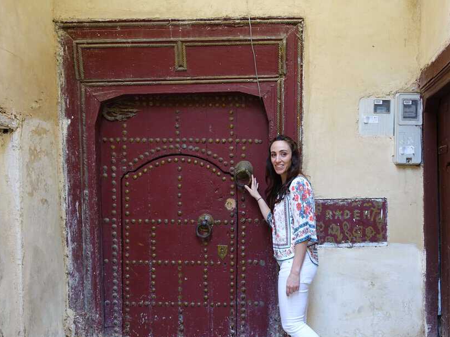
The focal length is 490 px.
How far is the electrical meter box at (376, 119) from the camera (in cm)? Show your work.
Edge pixels: (376, 97), (376, 136)
True span ≈ 27.4 cm
Apparent span = 136 - 97 = 39 px
Depth = focal length · true span / apparent span = 490 · 27.4 / 39 = 344.3 cm
